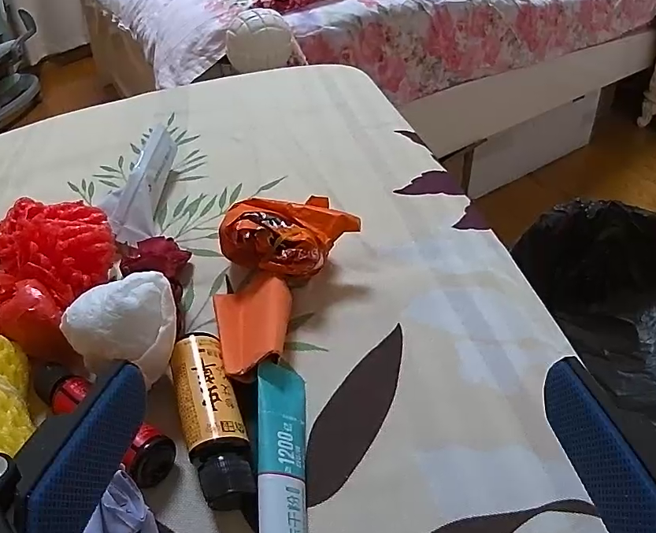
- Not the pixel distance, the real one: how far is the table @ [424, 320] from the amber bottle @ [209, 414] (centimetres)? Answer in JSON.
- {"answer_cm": 10.9}
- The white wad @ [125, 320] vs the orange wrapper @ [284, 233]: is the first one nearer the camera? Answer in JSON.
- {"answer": true}
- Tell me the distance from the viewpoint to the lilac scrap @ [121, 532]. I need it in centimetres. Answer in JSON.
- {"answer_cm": 13.9}
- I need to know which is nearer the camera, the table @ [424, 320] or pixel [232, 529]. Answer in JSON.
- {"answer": "pixel [232, 529]"}
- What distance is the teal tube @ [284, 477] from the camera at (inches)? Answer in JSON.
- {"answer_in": 6.3}
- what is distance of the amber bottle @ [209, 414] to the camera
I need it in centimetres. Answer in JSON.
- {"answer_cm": 16.7}
